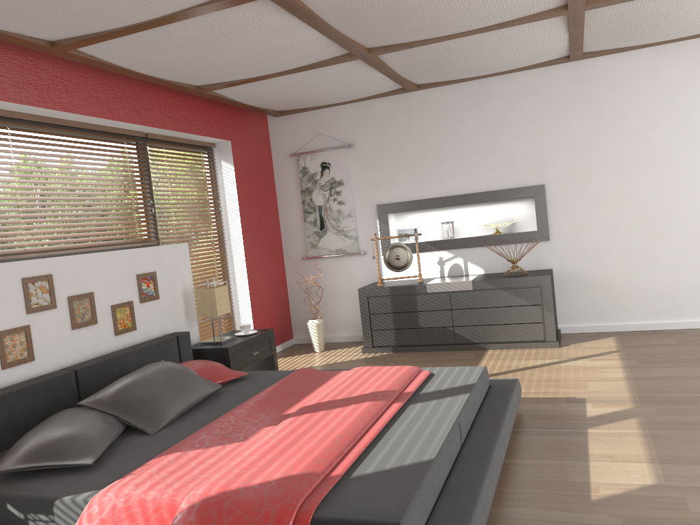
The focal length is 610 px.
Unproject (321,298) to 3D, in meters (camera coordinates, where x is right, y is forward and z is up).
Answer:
(-0.30, 6.36, -0.38)

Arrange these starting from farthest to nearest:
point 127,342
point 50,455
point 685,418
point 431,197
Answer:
point 431,197
point 127,342
point 685,418
point 50,455

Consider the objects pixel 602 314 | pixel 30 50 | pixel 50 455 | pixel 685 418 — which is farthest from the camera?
pixel 602 314

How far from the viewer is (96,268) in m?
3.82

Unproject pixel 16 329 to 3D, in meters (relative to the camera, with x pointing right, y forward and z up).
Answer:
(-1.78, 3.24, -0.36)

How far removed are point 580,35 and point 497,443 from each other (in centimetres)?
312

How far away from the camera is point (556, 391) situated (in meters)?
3.86

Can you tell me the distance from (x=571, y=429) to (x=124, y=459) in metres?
2.21

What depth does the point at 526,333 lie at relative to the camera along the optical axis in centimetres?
511

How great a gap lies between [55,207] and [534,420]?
3.27 meters

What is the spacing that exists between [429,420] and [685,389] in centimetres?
193

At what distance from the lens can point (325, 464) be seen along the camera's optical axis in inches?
85.6

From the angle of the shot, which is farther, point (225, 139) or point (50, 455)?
point (225, 139)

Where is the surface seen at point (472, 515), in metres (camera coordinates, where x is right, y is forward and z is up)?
(0.41, 2.02, -0.84)

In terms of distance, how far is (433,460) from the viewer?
2208 millimetres

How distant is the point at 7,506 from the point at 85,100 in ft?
8.64

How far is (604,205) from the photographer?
5.32 meters

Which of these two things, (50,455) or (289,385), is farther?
(289,385)

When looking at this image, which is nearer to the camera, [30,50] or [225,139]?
[30,50]

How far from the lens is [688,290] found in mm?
5159

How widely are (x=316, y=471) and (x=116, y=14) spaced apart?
2351 mm

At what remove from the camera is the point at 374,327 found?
18.3 feet

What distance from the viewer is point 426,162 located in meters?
5.84
